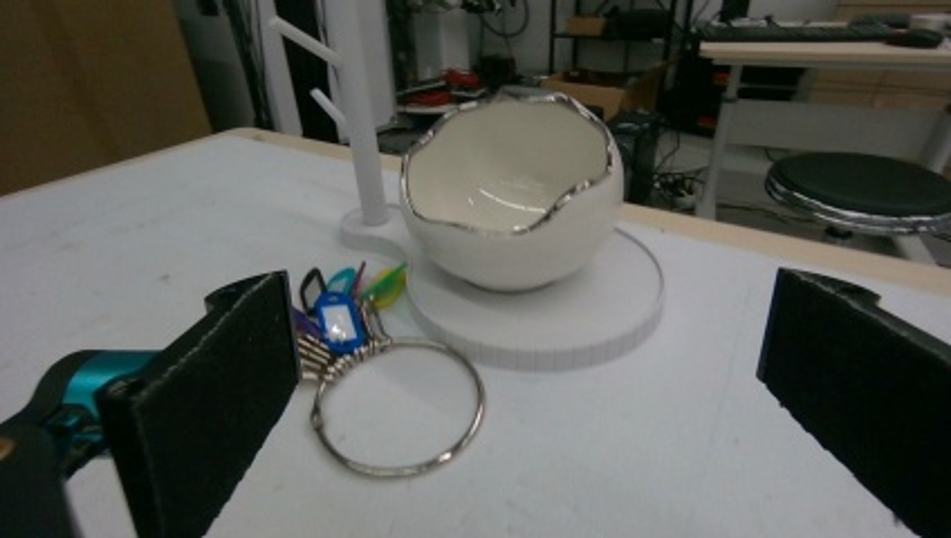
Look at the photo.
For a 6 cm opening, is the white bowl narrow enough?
No.
